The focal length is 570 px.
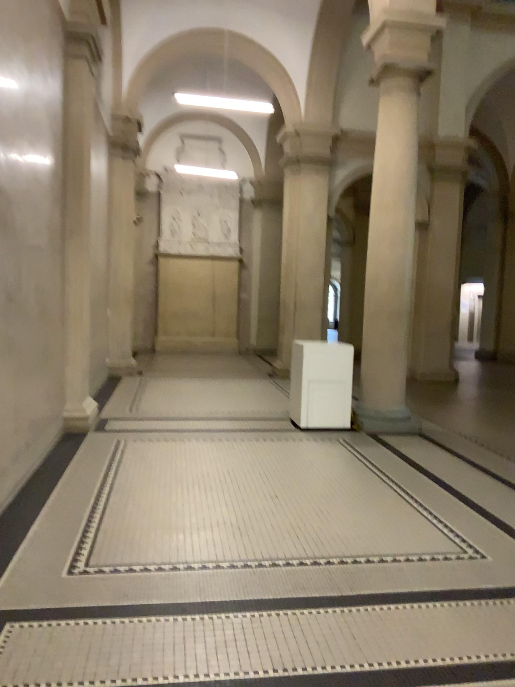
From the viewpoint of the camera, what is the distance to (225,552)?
10.9 feet

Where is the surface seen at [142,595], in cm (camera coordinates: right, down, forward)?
(-58, 126, 281)

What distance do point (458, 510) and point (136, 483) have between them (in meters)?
2.42

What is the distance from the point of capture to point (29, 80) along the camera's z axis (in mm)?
3992

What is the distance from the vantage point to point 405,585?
301cm

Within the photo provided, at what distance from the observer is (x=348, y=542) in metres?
3.52

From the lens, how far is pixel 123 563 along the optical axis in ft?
10.3

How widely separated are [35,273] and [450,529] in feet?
11.9

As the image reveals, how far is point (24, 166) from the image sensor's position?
4.10m

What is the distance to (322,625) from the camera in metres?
2.61

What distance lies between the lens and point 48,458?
16.3ft

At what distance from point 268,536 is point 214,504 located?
0.63 metres

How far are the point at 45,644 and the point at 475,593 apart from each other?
209cm

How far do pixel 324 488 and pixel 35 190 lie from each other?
319 cm

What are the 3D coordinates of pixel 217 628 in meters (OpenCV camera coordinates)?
(-0.19, 1.29, 2.57)

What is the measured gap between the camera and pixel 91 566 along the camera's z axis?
3.10 meters

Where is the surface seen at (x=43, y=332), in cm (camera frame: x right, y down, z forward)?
(-184, -7, 484)
